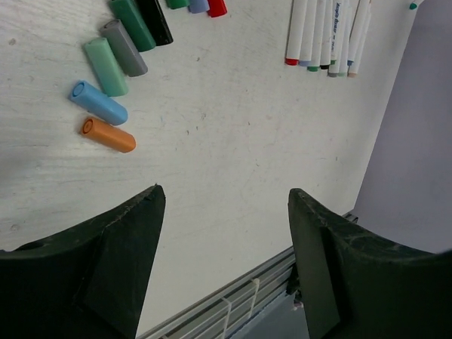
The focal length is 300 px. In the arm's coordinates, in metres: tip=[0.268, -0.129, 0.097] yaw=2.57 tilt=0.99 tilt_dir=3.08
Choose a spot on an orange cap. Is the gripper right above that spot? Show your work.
Orange cap: at (98, 130)
Where the gripper would land: (127, 151)
Error right in the image: about -0.021 m
Error up in the image: about 0.023 m
Image right, in the arm's axes = (cos(yaw), sin(yaw)) = (cos(2.57), sin(2.57)) = (-0.841, 0.541)
Image up, in the arm's axes = (-sin(yaw), cos(yaw)) = (-0.541, -0.841)
Move = error right * image right + error up * image up = -0.021 * (-0.841, 0.541) + 0.023 * (-0.541, -0.841) = (0.005, -0.031) m
Target = tip + move = (0.268, -0.129) + (0.005, -0.031) = (0.273, -0.160) m
Distance to move = sqrt(0.005^2 + (-0.031)^2) = 0.031 m
Lined up (within 0.02 m)? 0.031 >= 0.02, so no
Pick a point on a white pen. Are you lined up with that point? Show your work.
White pen: at (358, 29)
Where the gripper would land: (127, 151)
Error right in the image: about 0.385 m
Error up in the image: about 0.062 m
Image right, in the arm's axes = (cos(yaw), sin(yaw)) = (cos(2.57), sin(2.57)) = (-0.841, 0.541)
Image up, in the arm's axes = (-sin(yaw), cos(yaw)) = (-0.541, -0.841)
Move = error right * image right + error up * image up = 0.385 * (-0.841, 0.541) + 0.062 * (-0.541, -0.841) = (-0.357, 0.156) m
Target = tip + move = (0.268, -0.129) + (-0.357, 0.156) = (-0.089, 0.027) m
Distance to move = sqrt((-0.357)^2 + 0.156^2) = 0.390 m
Lined up (within 0.02 m)? 0.390 >= 0.02, so no
